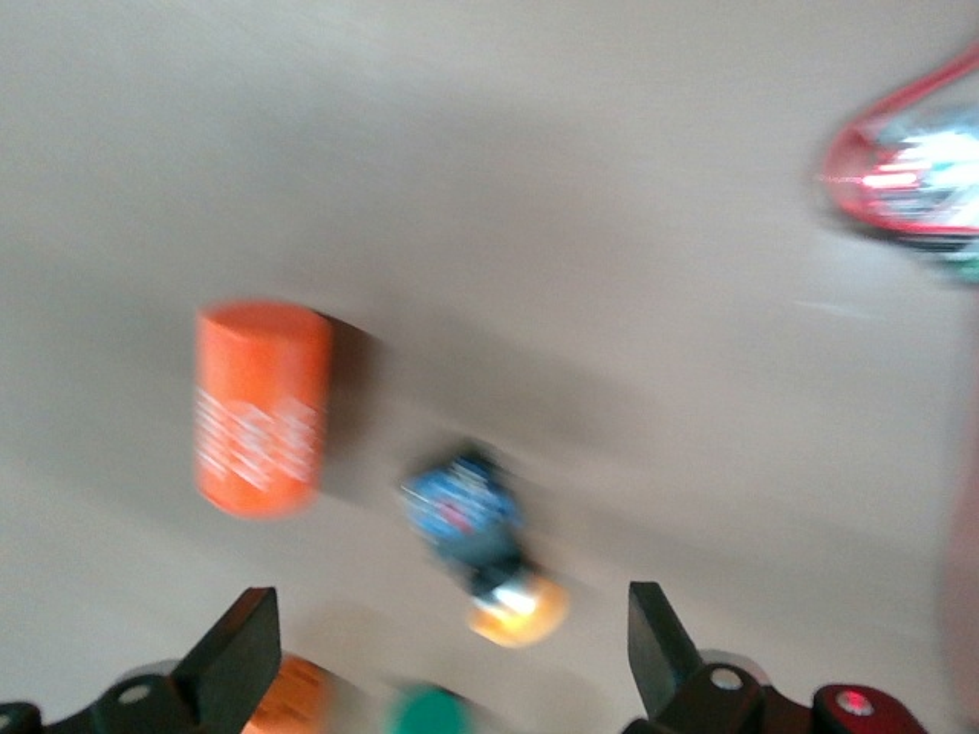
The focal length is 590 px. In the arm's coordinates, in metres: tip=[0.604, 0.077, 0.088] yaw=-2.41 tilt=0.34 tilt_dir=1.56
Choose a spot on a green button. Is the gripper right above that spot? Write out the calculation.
Green button: pixel (426, 710)
Going straight down, the gripper lands at: (522, 446)
Gap right in the image: about -0.047 m
Gap up in the image: about -0.146 m
Image right, in the arm's axes = (cos(yaw), sin(yaw)) = (cos(-2.41), sin(-2.41)) = (-0.744, -0.668)
Image up, in the arm's axes = (-sin(yaw), cos(yaw)) = (0.668, -0.744)
Move = gap right * image right + gap up * image up = -0.047 * (-0.744, -0.668) + (-0.146) * (0.668, -0.744) = (-0.063, 0.140) m
Goal = tip + move = (0.604, 0.077) + (-0.063, 0.140) = (0.541, 0.217) m
Distance to move = sqrt((-0.063)^2 + 0.140^2) = 0.154 m
Lined up (within 0.02 m)? 0.154 >= 0.02, so no
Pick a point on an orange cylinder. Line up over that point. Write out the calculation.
Orange cylinder: pixel (263, 350)
Going straight down, the gripper lands at: (522, 446)
Gap right in the image: about -0.090 m
Gap up in the image: about 0.050 m
Image right, in the arm's axes = (cos(yaw), sin(yaw)) = (cos(-2.41), sin(-2.41)) = (-0.744, -0.668)
Image up, in the arm's axes = (-sin(yaw), cos(yaw)) = (0.668, -0.744)
Move = gap right * image right + gap up * image up = -0.090 * (-0.744, -0.668) + 0.050 * (0.668, -0.744) = (0.100, 0.023) m
Goal = tip + move = (0.604, 0.077) + (0.100, 0.023) = (0.704, 0.100) m
Distance to move = sqrt(0.100^2 + 0.023^2) = 0.103 m
Lined up before the move (within 0.02 m)? 0.103 >= 0.02, so no
